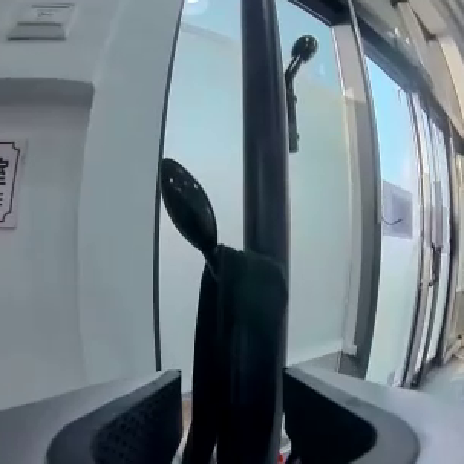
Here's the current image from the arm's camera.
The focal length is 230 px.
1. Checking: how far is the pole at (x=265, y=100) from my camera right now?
Maybe 10.6 centimeters.
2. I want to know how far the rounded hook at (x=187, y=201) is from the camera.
About 9.4 centimeters from the camera.
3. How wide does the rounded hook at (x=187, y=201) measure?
Around 1.8 centimeters across.
